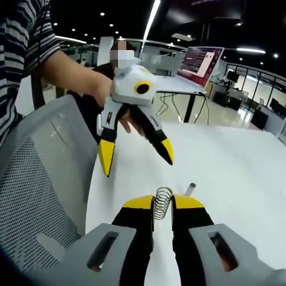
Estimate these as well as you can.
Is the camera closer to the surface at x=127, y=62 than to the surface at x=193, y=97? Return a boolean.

true

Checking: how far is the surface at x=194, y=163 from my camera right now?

33.6 cm

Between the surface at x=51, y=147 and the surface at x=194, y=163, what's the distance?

35.5 cm

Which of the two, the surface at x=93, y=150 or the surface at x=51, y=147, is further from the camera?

the surface at x=93, y=150

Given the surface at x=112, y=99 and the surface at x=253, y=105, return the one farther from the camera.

the surface at x=253, y=105

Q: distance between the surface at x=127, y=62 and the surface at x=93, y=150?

25.2 cm

